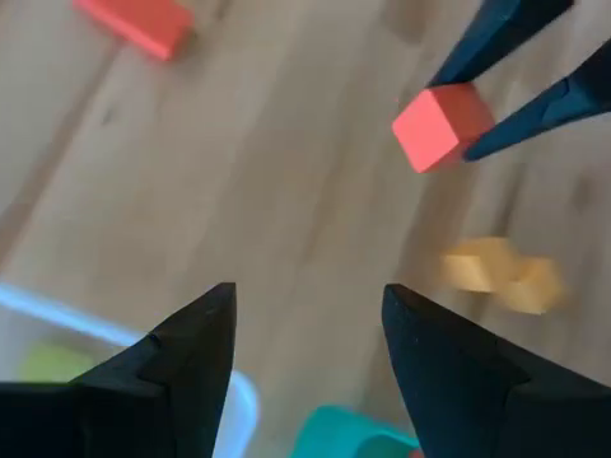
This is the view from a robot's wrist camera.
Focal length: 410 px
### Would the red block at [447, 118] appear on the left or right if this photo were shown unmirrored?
right

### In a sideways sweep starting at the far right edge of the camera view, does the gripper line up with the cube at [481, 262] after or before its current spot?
before

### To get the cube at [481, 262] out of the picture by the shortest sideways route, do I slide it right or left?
right

